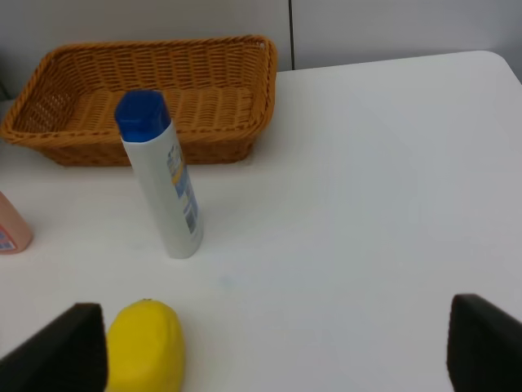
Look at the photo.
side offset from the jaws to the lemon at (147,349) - Left: 84 mm.
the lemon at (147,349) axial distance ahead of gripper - 189 mm.
